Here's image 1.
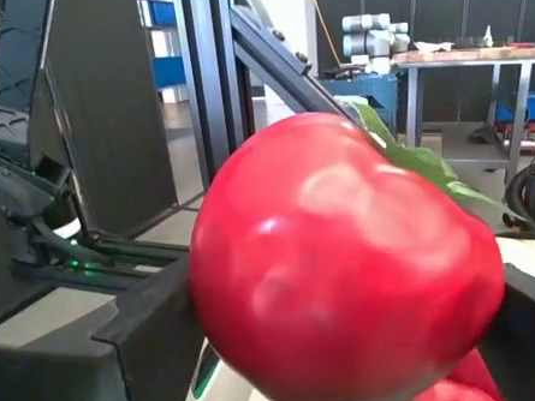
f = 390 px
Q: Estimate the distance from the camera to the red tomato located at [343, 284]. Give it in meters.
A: 0.07m
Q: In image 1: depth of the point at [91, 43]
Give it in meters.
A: 2.27m
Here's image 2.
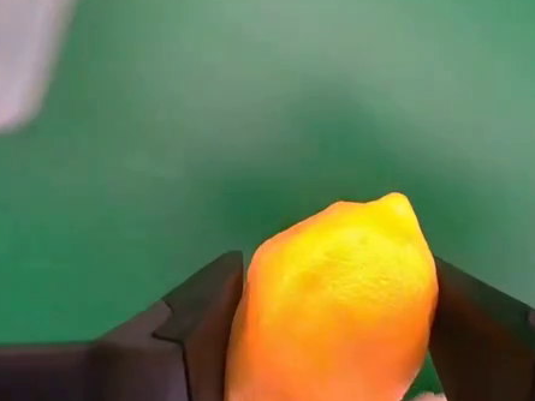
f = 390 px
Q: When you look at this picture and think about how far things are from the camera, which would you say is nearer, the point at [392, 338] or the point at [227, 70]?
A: the point at [392, 338]
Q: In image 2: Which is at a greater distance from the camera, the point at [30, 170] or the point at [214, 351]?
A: the point at [30, 170]
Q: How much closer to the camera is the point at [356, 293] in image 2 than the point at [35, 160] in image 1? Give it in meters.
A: 0.33m
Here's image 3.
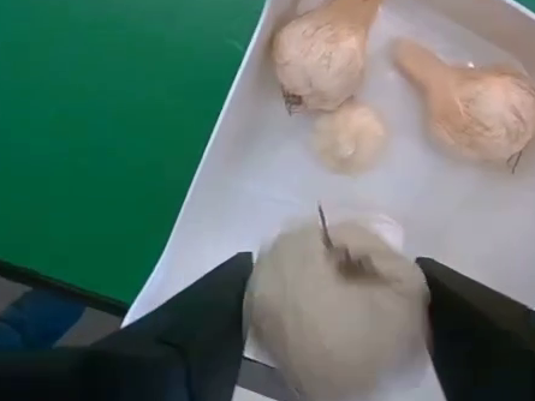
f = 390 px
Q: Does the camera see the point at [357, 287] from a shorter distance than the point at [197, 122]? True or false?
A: true
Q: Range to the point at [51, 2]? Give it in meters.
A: 0.20m
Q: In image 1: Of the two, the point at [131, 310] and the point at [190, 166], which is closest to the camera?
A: the point at [131, 310]
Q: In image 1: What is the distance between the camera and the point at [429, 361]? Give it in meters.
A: 0.07m
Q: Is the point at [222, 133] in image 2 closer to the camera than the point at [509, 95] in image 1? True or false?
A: true
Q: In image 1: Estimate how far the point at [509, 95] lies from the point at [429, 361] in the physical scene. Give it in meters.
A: 3.13m
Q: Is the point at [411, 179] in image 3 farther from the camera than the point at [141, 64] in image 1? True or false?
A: false
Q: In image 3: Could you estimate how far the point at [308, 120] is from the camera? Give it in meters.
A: 0.20m
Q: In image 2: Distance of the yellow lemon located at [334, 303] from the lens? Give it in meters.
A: 0.08m
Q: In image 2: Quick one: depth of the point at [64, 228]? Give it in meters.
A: 0.15m
